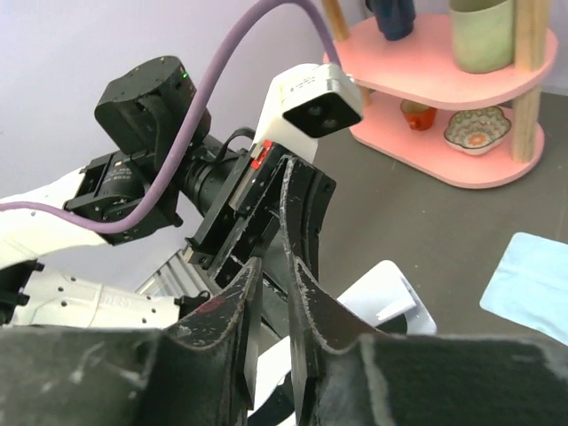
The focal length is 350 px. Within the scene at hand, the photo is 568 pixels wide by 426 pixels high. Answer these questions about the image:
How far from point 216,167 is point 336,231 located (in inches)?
17.37

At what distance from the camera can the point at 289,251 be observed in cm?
21.0

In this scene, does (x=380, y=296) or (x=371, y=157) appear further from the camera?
(x=371, y=157)

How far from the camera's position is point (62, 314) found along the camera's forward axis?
1.403 feet

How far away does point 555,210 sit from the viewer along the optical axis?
1.665 ft

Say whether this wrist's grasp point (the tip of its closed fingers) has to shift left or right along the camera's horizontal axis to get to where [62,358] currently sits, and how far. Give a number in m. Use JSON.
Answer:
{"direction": "left", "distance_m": 0.017}

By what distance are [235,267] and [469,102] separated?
1.305 ft

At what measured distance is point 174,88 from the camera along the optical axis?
23.5 centimetres

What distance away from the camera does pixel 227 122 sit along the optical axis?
77.1 centimetres

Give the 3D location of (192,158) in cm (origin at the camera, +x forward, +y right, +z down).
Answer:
(27.2, -7.2, -4.5)

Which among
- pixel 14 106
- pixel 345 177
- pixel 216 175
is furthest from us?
pixel 345 177

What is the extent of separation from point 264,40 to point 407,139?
365mm

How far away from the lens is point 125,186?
29.2cm

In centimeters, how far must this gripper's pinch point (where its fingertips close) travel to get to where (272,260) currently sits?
7.6

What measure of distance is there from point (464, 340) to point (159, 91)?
23.9 cm

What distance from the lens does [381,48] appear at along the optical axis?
2.008ft

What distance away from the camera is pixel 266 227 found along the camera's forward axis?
0.761 ft

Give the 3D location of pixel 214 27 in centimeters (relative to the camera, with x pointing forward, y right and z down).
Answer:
(66.7, -13.4, -36.5)

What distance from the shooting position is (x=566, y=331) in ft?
1.37

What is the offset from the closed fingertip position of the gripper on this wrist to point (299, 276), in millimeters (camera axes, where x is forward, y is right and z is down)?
(-31, 9, 0)

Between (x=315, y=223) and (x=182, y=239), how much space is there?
666 mm

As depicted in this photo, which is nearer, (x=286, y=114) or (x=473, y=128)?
(x=286, y=114)

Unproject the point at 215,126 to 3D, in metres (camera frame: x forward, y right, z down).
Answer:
(0.755, -0.149, -0.195)

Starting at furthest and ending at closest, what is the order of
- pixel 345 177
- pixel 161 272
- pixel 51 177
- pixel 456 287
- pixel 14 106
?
pixel 161 272, pixel 345 177, pixel 51 177, pixel 14 106, pixel 456 287

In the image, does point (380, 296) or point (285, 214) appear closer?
point (380, 296)

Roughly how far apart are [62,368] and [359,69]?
65.2 centimetres

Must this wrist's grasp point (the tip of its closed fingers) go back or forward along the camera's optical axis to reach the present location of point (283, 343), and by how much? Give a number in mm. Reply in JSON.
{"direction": "forward", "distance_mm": 40}
